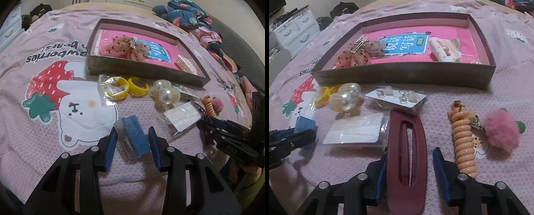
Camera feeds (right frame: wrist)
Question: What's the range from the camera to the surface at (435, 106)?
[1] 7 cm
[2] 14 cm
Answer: 2

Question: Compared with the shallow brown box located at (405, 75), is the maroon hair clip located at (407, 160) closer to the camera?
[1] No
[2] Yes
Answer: 2

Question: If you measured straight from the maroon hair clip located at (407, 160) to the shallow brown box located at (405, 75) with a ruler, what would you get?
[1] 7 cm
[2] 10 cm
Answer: 2

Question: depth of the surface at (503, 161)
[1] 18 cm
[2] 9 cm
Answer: 2

